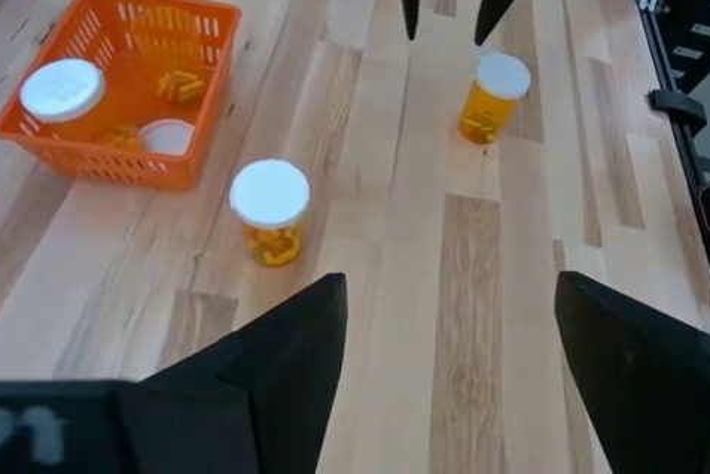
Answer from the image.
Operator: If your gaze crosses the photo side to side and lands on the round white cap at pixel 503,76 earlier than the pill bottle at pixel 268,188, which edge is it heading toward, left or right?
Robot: Left.
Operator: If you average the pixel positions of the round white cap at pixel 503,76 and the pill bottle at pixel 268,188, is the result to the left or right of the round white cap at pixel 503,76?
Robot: Left.
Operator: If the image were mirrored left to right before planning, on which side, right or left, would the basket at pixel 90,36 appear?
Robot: Right.
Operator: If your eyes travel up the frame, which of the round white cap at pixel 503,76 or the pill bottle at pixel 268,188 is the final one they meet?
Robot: The round white cap.
